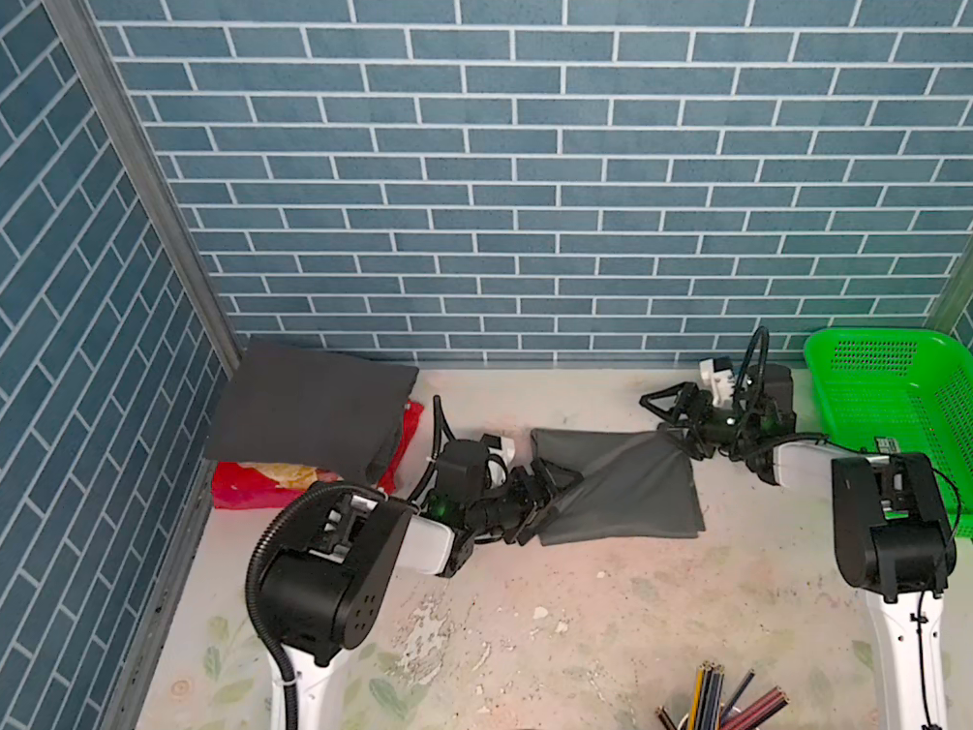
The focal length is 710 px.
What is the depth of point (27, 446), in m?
0.760
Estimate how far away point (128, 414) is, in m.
0.950
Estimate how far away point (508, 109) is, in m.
0.923
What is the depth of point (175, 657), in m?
0.909
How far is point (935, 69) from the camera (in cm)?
88.9
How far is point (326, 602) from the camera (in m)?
0.559
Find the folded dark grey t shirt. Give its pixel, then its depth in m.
(290, 403), 1.006 m
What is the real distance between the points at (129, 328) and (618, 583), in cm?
74.2
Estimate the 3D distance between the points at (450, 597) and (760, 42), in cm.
80.3
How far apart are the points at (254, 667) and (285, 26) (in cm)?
78.4
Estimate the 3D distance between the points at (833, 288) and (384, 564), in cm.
88.4
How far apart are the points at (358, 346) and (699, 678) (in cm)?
80.8
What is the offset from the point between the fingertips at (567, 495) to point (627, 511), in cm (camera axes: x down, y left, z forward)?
2.5, -8.7, 1.5
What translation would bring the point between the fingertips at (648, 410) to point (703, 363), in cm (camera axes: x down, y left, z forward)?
-7.2, -8.3, -0.9
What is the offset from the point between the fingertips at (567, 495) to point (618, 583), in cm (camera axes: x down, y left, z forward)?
11.8, -6.8, -3.4
